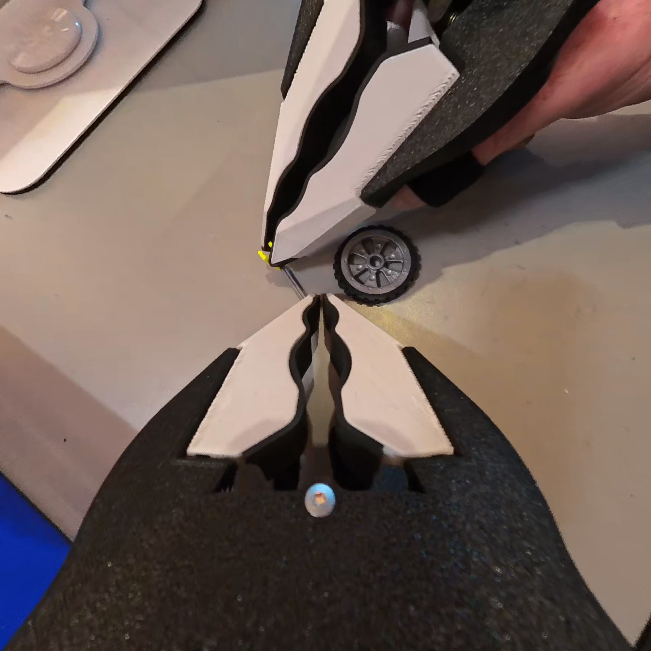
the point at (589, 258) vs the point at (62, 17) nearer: the point at (589, 258)
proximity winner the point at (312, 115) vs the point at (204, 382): the point at (204, 382)
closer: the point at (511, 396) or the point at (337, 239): the point at (511, 396)
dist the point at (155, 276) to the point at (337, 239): 0.115m
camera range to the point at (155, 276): 0.170m
